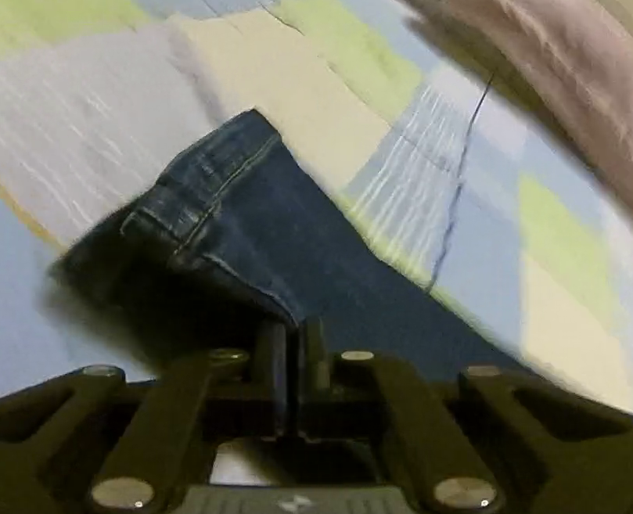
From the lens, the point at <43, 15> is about 9.2in away.
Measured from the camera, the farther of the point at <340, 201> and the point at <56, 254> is the point at <340, 201>.
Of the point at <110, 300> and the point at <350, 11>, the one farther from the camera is the point at <350, 11>.
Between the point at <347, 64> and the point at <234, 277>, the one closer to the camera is the point at <234, 277>.
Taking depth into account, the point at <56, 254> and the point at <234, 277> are 2.2in apart.
